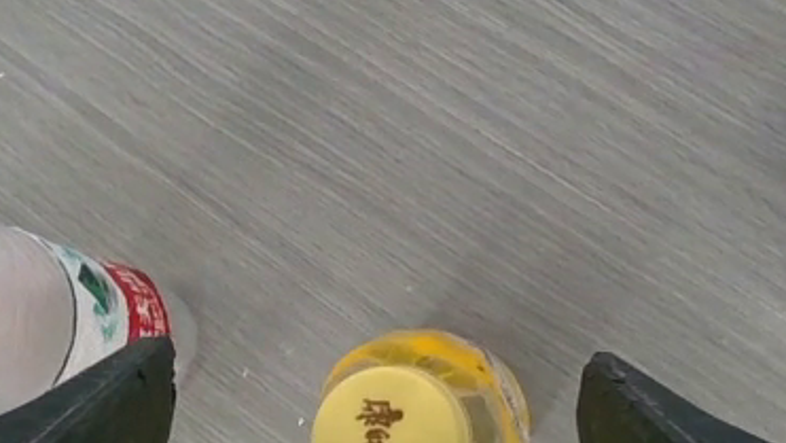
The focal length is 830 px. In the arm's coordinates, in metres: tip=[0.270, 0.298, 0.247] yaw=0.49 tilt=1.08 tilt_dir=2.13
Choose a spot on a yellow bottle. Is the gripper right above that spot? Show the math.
Yellow bottle: at (422, 418)
Spot straight below the gripper: (379, 368)
Gap right in the picture ≈ 0.007 m
Gap up in the picture ≈ -0.010 m
Picture right, in the arm's axes = (cos(yaw), sin(yaw)) = (cos(0.49), sin(0.49)) = (0.882, 0.471)
Picture up, in the arm's axes = (-sin(yaw), cos(yaw)) = (-0.471, 0.882)
Move = gap right × picture right + gap up × picture up = 0.007 × (0.882, 0.471) + (-0.010) × (-0.471, 0.882) = (0.011, -0.006) m
New position = tip + move = (0.270, 0.298) + (0.011, -0.006) = (0.281, 0.292) m
Length of the move = √(0.011² + (-0.006)²) = 0.013 m
Lined up (within 0.02 m)? 0.013 < 0.02, so yes
